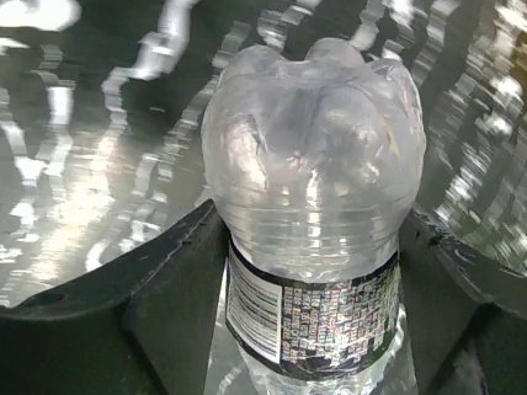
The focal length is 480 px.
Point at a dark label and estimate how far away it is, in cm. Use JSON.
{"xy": [310, 331], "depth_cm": 13.0}
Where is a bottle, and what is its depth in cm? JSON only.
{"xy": [313, 143], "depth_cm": 10.7}
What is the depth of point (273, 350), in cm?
13.7
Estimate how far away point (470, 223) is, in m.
0.377
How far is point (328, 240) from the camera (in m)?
0.118
